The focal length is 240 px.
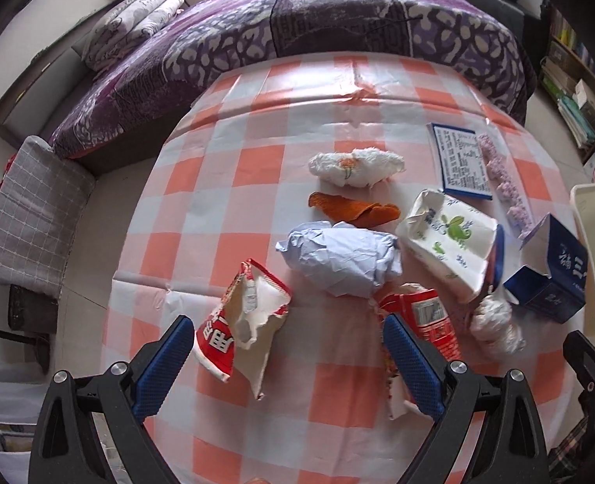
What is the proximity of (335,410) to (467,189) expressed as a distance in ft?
0.743

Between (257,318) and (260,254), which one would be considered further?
(260,254)

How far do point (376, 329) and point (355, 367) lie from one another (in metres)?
0.035

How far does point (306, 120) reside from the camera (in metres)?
0.268

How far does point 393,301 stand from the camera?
141mm

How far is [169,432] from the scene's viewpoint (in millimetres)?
175

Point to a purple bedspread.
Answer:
(332, 27)

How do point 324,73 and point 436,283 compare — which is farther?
point 324,73

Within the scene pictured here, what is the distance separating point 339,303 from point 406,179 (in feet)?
0.450

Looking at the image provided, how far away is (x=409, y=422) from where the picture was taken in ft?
0.461

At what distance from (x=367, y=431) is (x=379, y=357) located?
68mm

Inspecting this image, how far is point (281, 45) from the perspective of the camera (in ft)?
1.181

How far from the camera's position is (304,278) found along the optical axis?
0.680 ft

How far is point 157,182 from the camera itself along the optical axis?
0.306 meters

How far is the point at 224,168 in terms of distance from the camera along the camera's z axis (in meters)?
0.277

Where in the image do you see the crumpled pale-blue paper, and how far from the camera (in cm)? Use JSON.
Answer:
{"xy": [342, 262], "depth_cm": 15.8}

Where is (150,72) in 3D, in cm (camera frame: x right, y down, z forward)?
(-37.0, -44.3, 41.6)

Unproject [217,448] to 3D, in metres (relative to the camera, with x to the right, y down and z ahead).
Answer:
(-0.077, 0.202, 0.162)

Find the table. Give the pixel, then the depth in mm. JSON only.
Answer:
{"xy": [254, 168], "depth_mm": 264}

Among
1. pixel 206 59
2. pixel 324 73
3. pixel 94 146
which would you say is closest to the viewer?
pixel 324 73
